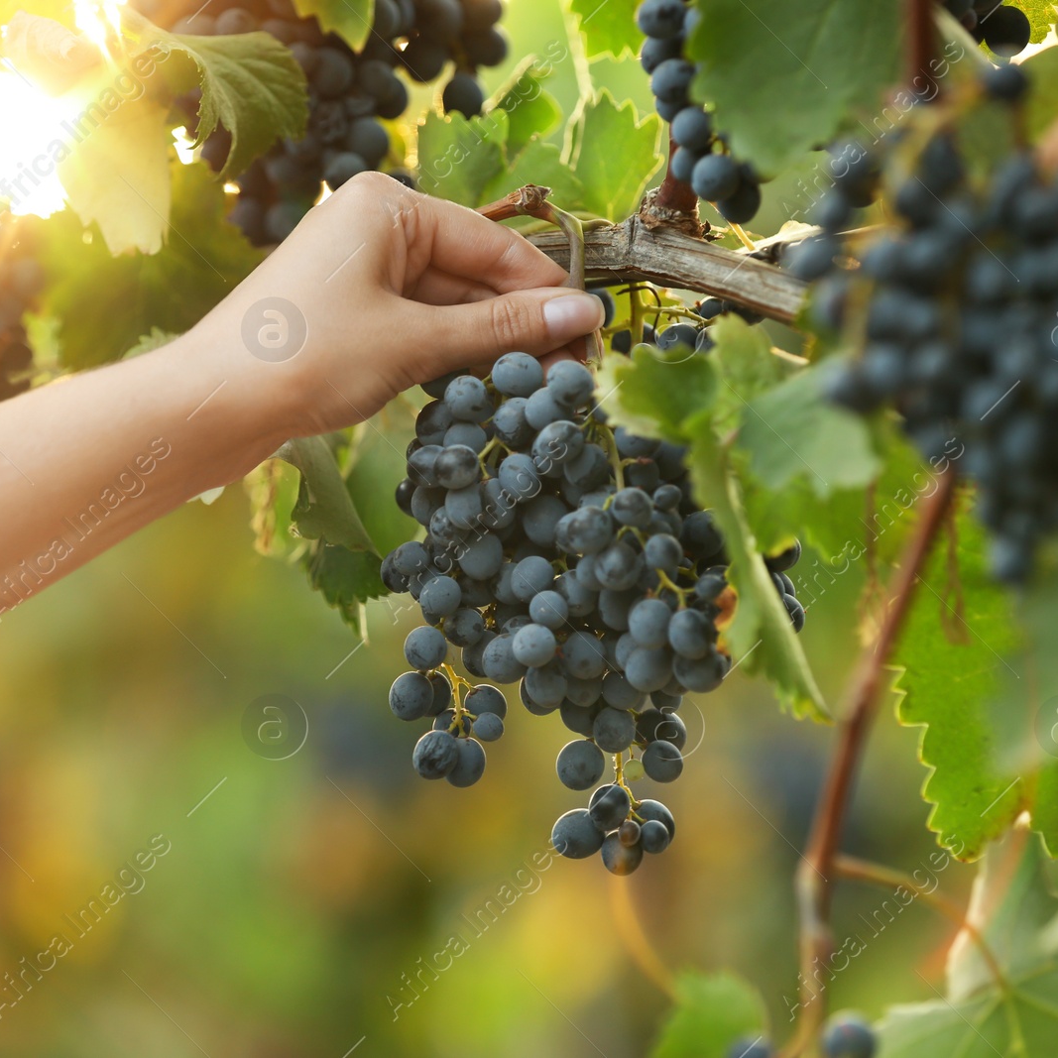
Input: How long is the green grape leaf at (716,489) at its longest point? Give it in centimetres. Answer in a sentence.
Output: Tip to tip, the green grape leaf at (716,489) measures about 13.5 cm.
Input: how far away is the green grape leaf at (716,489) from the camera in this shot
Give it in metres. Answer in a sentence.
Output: Relative to the camera, the green grape leaf at (716,489) sits at a depth of 0.472 m.
